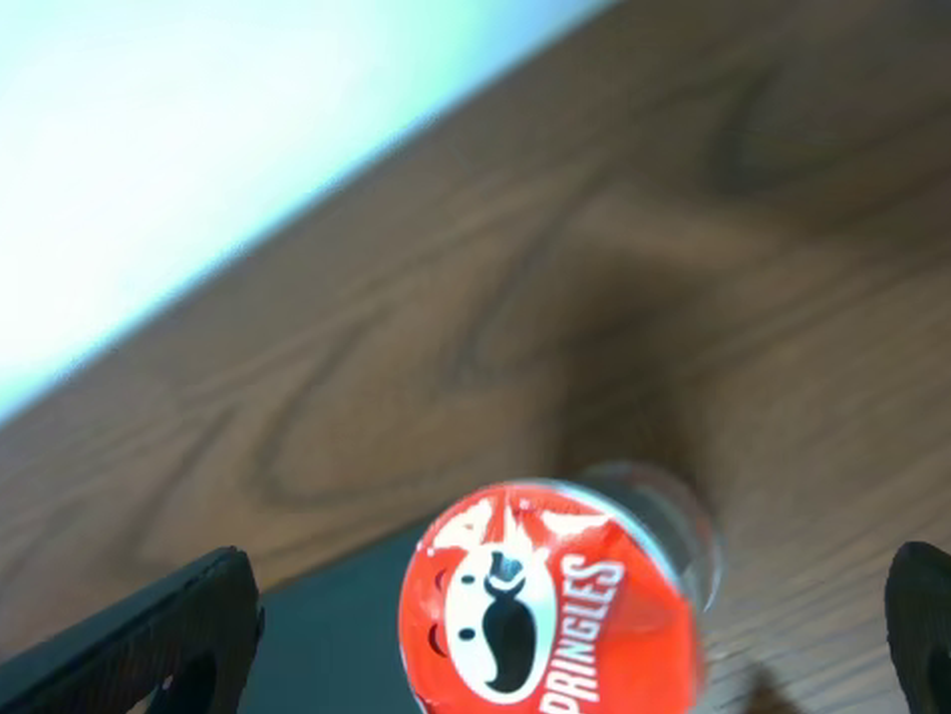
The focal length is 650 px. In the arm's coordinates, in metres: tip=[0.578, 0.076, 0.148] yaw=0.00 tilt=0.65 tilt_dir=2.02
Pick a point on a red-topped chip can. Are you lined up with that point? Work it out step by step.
Red-topped chip can: at (560, 582)
Going straight down, the gripper lands at: (641, 547)
Gap right in the picture ≈ -0.019 m
Gap up in the picture ≈ -0.009 m
Picture right, in the arm's axes = (cos(yaw), sin(yaw)) = (cos(0.00), sin(0.00)) = (1.000, 0.000)
Picture up, in the arm's axes = (-sin(yaw), cos(yaw)) = (0.000, 1.000)
Move = gap right × picture right + gap up × picture up = -0.019 × (1.000, 0.000) + (-0.009) × (0.000, 1.000) = (-0.019, -0.009) m
Goal = tip + move = (0.578, 0.076) + (-0.019, -0.009) = (0.559, 0.067) m
Length of the move = √((-0.019)² + (-0.009)²) = 0.021 m
Lined up (within 0.02 m)? 0.021 ≥ 0.02, so no
